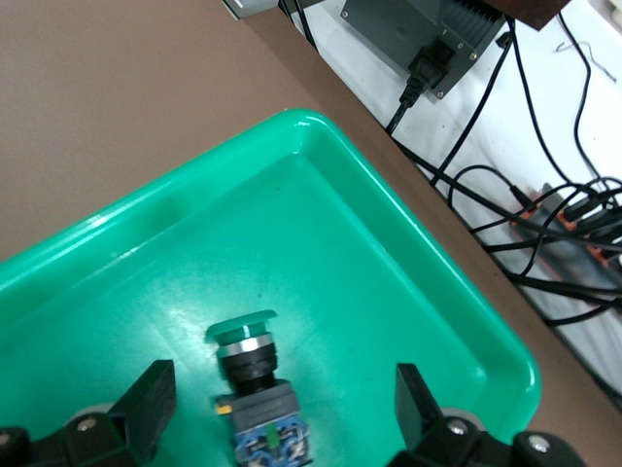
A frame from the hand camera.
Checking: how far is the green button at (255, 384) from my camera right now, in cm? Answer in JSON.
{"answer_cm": 19.0}

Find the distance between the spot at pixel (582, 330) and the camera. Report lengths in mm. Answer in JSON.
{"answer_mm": 303}

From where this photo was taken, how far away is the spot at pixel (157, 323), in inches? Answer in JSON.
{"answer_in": 8.2}

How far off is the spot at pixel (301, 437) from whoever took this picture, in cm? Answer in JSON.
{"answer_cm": 18.8}

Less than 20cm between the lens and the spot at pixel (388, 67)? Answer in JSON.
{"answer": false}

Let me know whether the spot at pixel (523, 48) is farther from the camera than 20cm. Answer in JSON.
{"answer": true}

